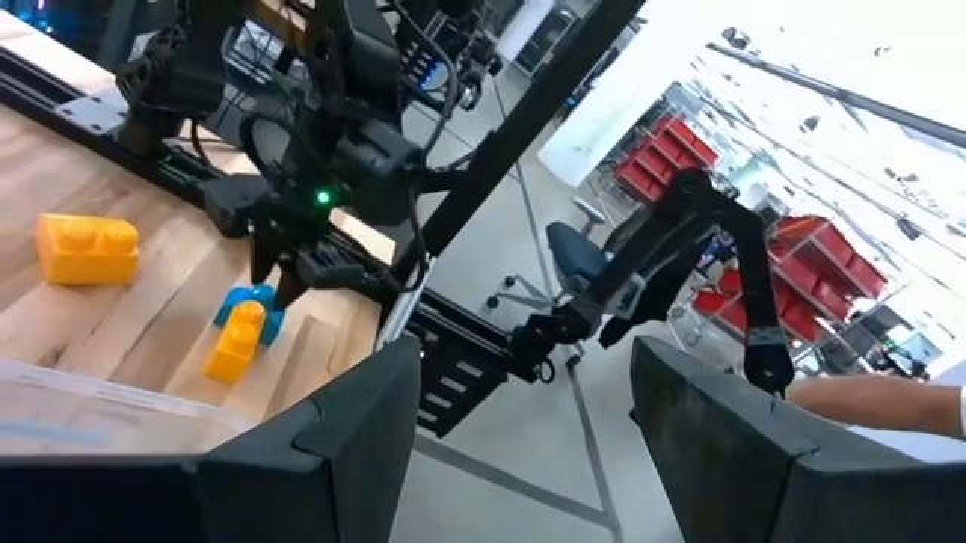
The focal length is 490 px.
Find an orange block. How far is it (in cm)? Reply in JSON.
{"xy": [88, 255], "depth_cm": 43.4}
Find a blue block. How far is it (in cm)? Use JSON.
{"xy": [260, 293], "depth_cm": 50.0}
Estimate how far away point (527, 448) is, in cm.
206.4
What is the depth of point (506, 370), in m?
0.783
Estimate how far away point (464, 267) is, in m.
2.923
